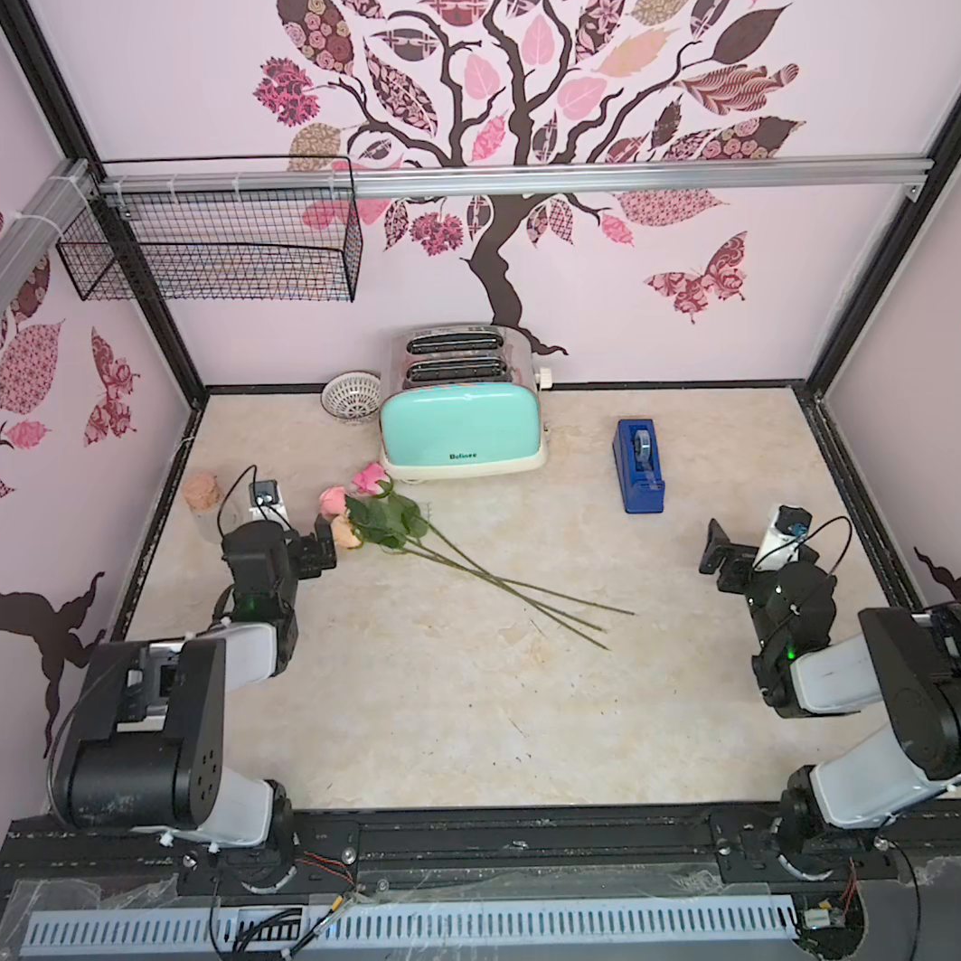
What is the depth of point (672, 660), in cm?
90.8
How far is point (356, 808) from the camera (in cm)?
79.5
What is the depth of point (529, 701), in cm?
87.3
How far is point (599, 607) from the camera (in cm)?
95.3
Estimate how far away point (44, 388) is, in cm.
85.3
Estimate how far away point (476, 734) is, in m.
0.844
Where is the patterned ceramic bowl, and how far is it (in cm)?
(350, 395), 119.3 cm
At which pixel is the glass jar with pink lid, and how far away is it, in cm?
(201, 486), 95.2 cm
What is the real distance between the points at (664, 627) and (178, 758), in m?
0.679
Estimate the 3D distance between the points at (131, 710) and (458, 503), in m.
0.623
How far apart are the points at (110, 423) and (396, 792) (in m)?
0.682
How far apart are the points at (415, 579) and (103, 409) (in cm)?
53.1
